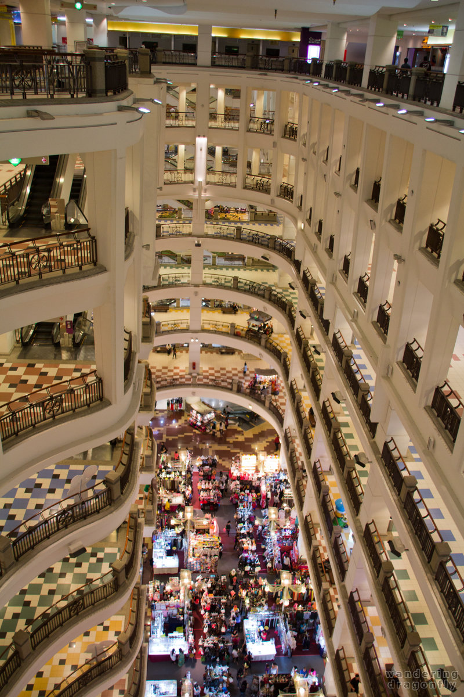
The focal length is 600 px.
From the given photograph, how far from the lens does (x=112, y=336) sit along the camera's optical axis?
30.3 feet

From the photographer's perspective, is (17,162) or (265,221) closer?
(17,162)

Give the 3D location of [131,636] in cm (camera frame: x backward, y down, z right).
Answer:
(-1252, 597, -209)

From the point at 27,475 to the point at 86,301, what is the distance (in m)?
2.64

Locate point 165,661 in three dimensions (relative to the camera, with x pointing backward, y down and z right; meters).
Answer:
(-17.25, 8.94, -1.91)

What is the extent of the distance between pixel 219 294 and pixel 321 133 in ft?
33.4

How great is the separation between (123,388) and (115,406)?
33cm

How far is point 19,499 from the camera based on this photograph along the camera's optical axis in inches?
484

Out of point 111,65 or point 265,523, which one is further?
point 265,523

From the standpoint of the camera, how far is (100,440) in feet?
32.1

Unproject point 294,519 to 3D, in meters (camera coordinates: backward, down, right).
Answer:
(-21.61, 6.11, 2.25)

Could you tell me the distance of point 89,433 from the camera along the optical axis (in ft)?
31.6

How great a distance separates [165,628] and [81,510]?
932 cm

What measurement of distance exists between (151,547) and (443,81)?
53.9ft

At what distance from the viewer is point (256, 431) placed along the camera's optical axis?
27.5 metres

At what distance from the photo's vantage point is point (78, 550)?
10.6m

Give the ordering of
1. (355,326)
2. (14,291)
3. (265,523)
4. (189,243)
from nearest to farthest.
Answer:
(14,291)
(355,326)
(265,523)
(189,243)

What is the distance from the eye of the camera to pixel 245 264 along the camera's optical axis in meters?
29.4

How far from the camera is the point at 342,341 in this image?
1575cm

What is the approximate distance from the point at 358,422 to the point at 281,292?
48.5 ft

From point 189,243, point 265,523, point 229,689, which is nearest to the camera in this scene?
point 229,689

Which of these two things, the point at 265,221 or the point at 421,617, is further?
the point at 265,221

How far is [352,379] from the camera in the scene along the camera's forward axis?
13359 mm
